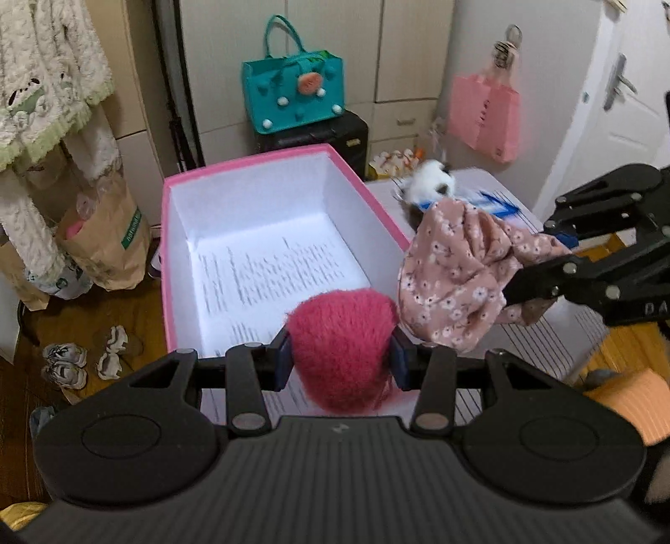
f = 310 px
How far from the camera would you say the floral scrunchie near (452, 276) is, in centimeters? Around 13.0 cm.
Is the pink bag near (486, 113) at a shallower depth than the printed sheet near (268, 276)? No.
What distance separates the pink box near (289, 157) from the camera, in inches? Around 13.9 in.
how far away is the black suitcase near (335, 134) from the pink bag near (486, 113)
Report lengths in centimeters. Around 55.3 cm.
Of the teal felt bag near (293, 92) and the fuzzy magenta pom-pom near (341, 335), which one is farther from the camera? The teal felt bag.
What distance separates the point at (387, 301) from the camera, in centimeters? Around 14.0 cm.
